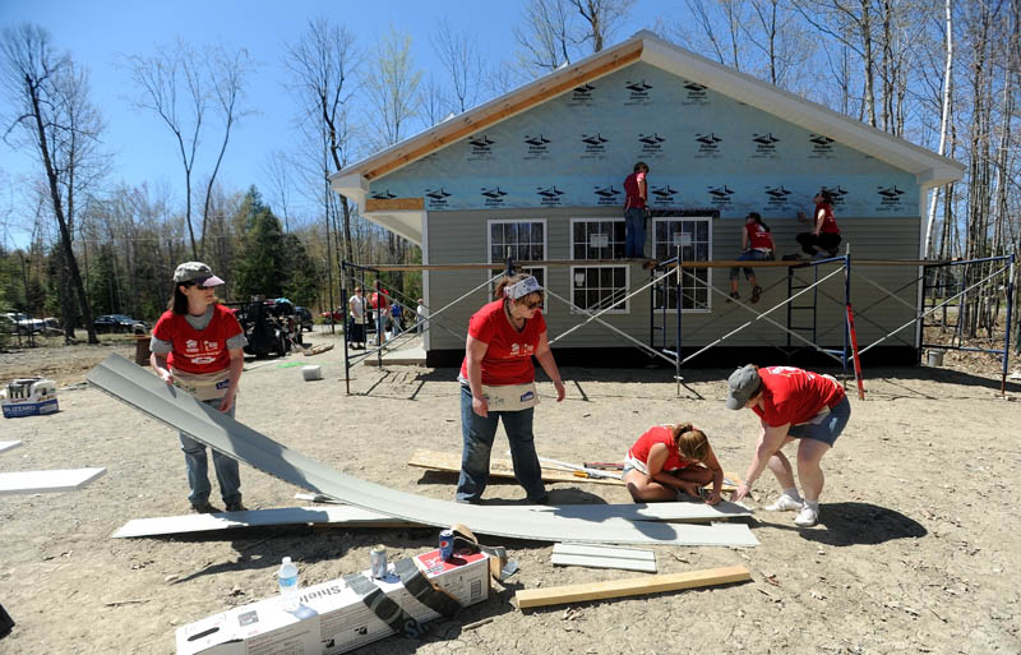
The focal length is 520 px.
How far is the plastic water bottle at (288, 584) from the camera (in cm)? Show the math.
Opposite edges: (287, 556), (289, 611)
True span ≈ 25.0 cm
Span in the image = √((289 − 287)² + (611 − 556)²) = 55 px
Distance = focal length × true span ÷ span in the image = 520 × 25.0 ÷ 55 = 236.4 cm
